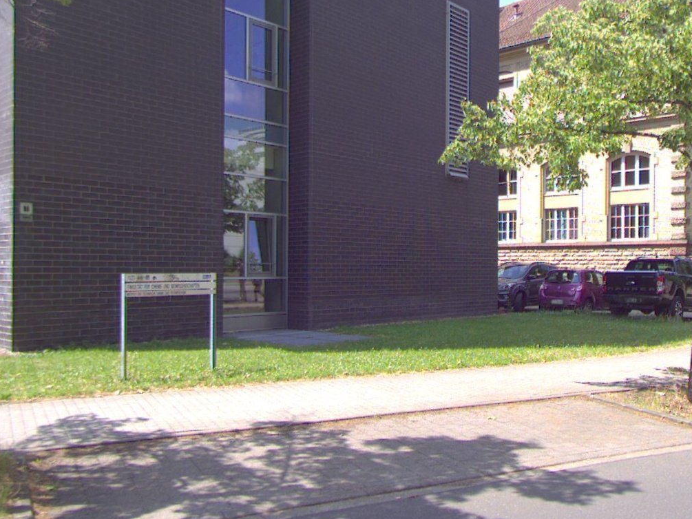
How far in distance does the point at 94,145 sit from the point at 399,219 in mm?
7981

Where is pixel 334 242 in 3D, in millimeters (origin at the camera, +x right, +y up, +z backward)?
(-237, 382, -15757)

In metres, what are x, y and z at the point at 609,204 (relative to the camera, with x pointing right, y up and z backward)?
(13.50, 2.74, -33.96)

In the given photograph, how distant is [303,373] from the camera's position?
863 cm

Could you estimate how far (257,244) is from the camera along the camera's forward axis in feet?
53.2

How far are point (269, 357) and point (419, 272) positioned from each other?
8773 millimetres

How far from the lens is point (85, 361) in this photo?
363 inches

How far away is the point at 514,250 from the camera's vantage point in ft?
117

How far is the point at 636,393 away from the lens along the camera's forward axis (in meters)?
7.73

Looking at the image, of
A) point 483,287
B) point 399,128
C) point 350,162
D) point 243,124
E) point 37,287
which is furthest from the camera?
point 483,287

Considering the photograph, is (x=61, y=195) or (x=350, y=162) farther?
(x=350, y=162)

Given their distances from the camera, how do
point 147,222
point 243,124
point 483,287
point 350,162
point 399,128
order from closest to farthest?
point 147,222
point 243,124
point 350,162
point 399,128
point 483,287

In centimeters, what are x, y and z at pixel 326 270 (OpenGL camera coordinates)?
(-44, -23, -1549)

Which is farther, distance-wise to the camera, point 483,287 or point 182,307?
point 483,287

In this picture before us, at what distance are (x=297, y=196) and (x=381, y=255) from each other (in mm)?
2894

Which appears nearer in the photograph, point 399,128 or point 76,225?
point 76,225

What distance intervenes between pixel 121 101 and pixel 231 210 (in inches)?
208

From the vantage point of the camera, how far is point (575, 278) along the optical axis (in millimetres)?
20384

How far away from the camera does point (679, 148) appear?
25.1ft

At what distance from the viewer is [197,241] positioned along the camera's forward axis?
1316 centimetres

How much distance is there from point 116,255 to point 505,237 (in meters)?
27.0

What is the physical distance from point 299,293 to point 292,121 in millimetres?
3703

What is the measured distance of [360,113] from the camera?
16.3m
